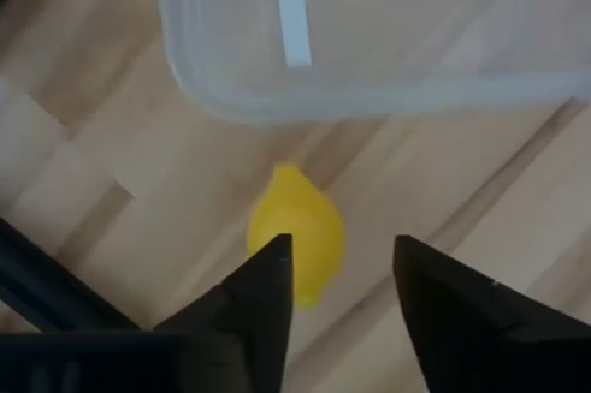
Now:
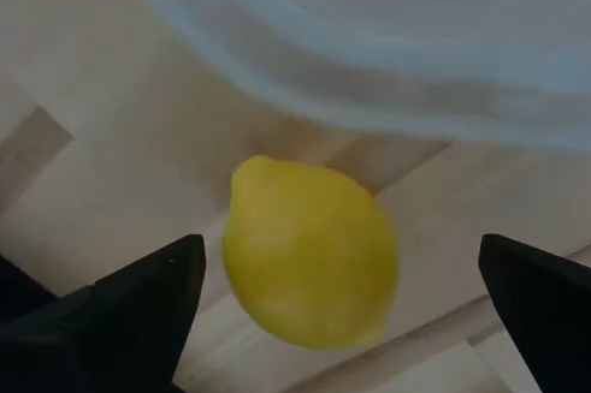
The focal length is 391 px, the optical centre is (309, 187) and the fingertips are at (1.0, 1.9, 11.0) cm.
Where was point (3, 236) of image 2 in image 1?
[90, 269]
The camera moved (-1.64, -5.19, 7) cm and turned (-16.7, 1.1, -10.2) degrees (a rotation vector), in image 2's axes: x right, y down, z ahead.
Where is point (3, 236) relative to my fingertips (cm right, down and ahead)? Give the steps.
Same point in image 1: (90, 269)
Lens distortion: small
Without the rotation = (90, 269) rotated by (16.7, -1.1, 10.2) degrees = (80, 114)
Shift in y = 114 - 236 = -122 px
Pixels from centre = 114 - 187 = -73 px
Depth = (focal length · move down - pixels from centre · move ahead) / shift = (391 · (-5.19) - (-73) · 7) / (-122) = (-2029.29 - (-511)) / (-122) = -1518.29 / (-122) = 12.4 cm
Right of the camera ≈ -9.9 cm
Down from the camera ≈ 1.6 cm
From the fingertips = (right, down, depth) - fingertips = (-9.9, 1.6, 12.4) - (1.0, 1.9, 11.0) = (-10.9, -0.3, 1.4) cm
Between the fingers? no
